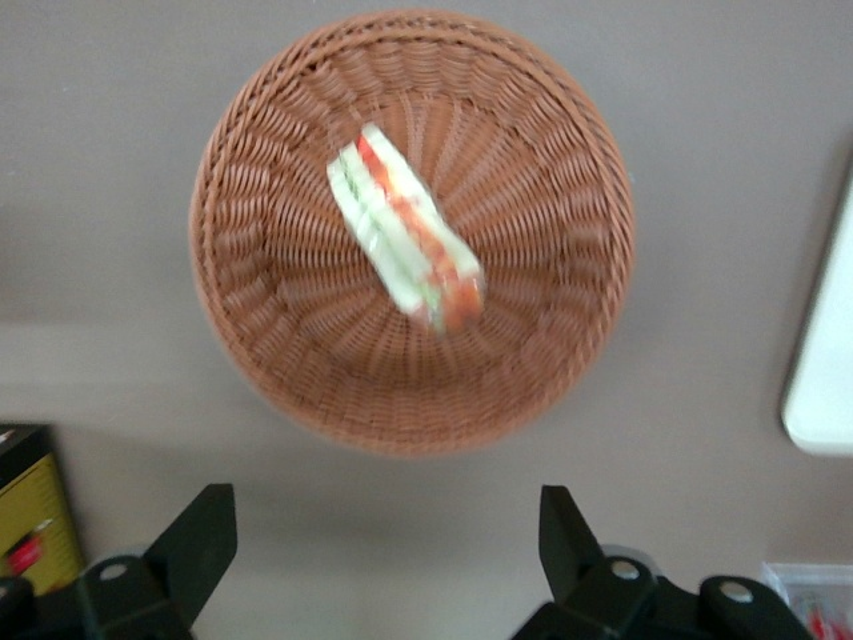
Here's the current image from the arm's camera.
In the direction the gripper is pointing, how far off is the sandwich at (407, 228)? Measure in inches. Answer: ~5.5 in.
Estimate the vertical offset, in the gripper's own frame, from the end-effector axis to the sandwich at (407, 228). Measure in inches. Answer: 3.3 in up.
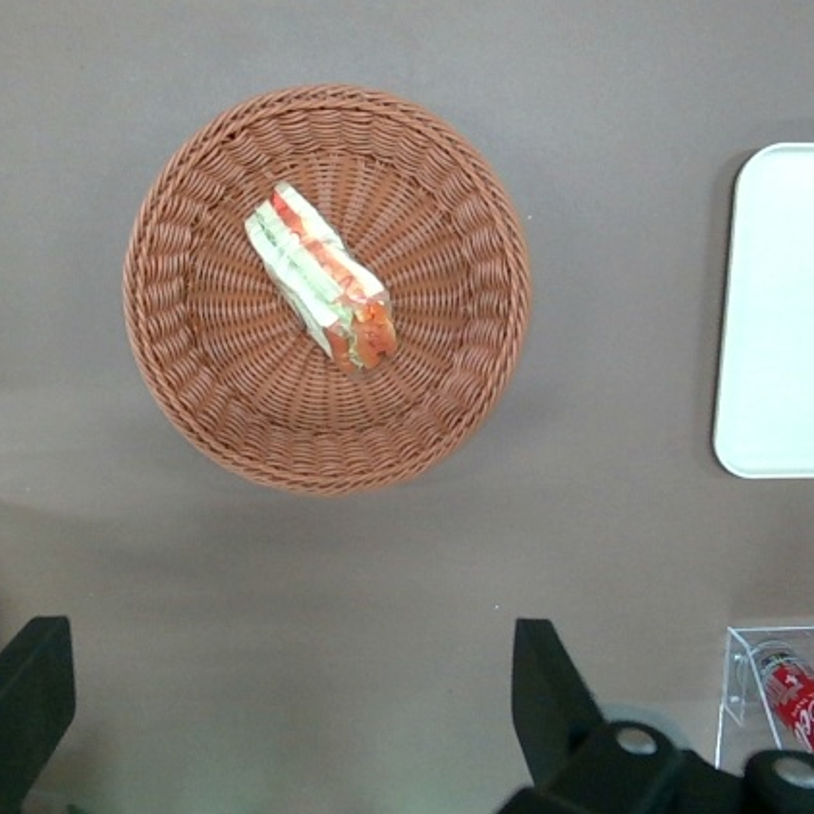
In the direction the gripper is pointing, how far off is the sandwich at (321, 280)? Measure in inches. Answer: ~13.1 in.
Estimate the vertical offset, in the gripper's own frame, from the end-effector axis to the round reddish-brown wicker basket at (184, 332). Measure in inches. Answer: 1.1 in up.
